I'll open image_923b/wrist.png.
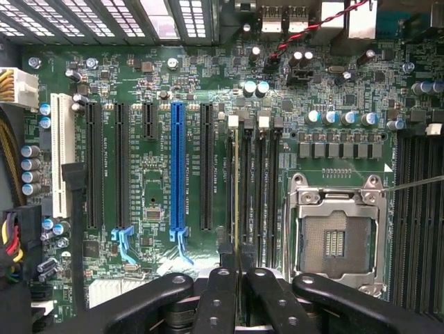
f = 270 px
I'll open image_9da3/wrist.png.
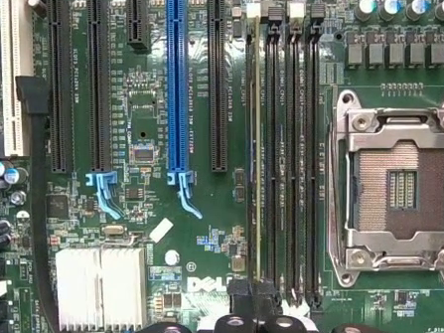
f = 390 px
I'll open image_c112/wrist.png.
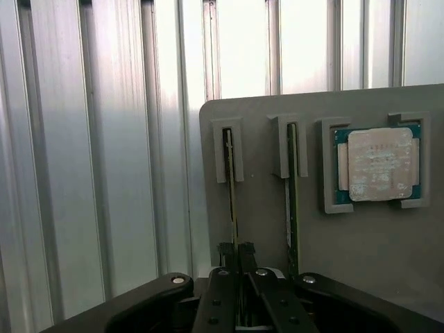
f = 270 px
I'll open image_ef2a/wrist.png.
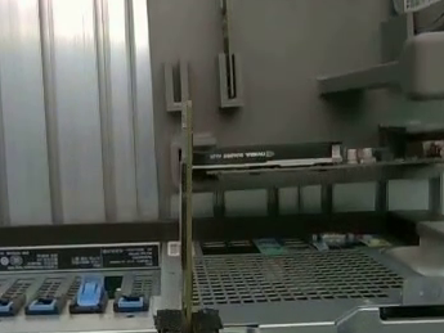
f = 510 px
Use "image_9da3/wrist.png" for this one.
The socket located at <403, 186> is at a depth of 8.0 in.
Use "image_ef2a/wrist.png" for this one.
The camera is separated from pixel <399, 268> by 11.4 in.
